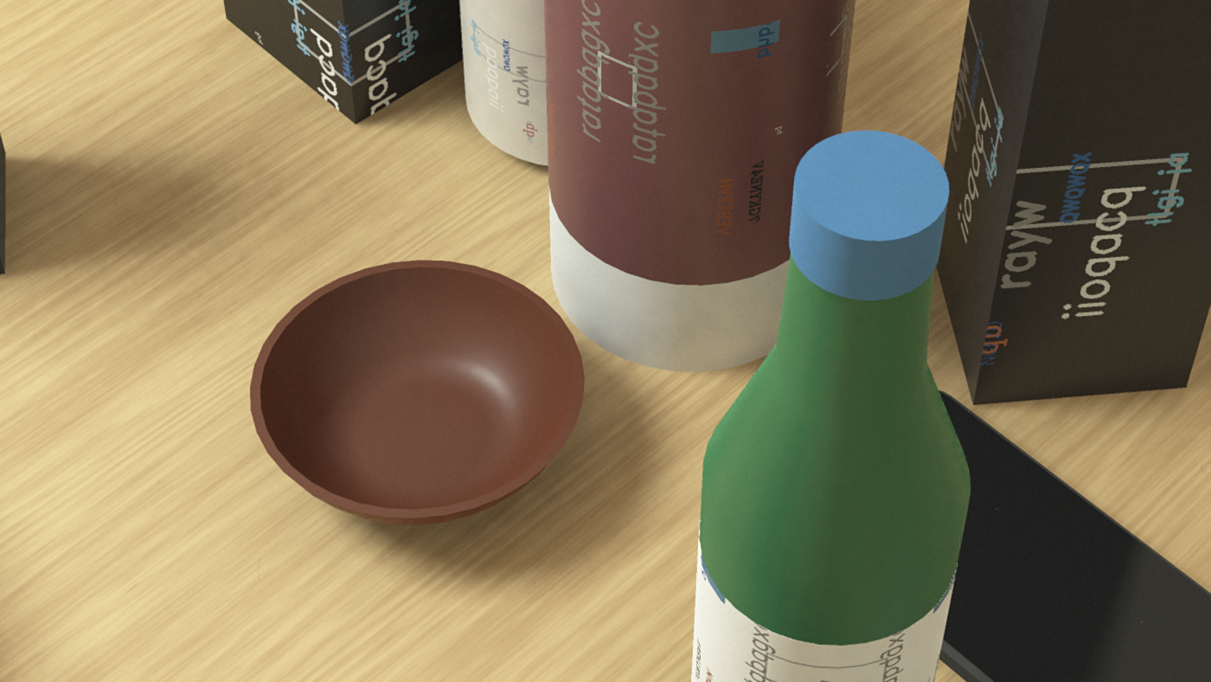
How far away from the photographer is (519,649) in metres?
0.663

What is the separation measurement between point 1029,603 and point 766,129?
152mm

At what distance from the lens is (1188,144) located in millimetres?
642

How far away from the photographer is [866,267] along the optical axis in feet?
1.493

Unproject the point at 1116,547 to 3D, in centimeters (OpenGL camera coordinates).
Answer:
(14.6, -5.9, -67.6)

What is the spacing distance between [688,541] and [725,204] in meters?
0.099

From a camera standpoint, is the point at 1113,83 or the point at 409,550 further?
the point at 409,550

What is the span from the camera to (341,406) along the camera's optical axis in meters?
0.714

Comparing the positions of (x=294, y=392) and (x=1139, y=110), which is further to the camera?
(x=294, y=392)

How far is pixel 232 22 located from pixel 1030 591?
13.86 inches

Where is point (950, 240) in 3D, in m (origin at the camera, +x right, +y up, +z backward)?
(0.107, 0.031, -0.733)

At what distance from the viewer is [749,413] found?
509 millimetres

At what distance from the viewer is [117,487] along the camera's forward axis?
0.700m

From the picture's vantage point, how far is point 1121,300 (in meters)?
0.689

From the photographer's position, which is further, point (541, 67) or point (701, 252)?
point (541, 67)

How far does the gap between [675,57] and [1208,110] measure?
143 millimetres

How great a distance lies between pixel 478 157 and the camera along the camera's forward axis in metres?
0.790
